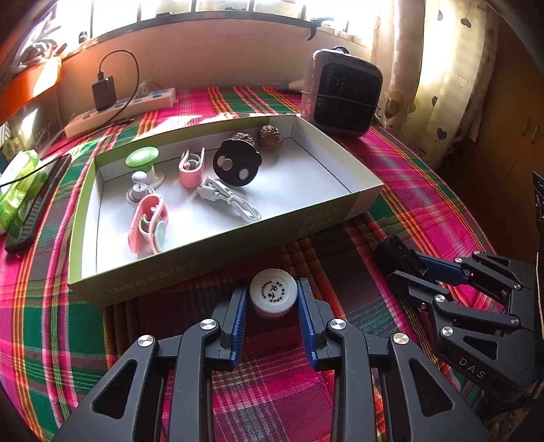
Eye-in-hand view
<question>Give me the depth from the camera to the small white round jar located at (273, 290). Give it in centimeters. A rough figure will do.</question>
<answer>11 cm</answer>
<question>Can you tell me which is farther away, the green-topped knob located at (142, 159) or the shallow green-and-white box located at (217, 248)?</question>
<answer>the green-topped knob</answer>
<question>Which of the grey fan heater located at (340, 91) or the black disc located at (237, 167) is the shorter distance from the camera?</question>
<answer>the black disc</answer>
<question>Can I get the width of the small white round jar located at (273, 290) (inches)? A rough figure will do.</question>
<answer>1 in</answer>
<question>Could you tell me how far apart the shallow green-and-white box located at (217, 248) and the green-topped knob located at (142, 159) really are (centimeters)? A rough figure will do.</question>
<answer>11 cm</answer>
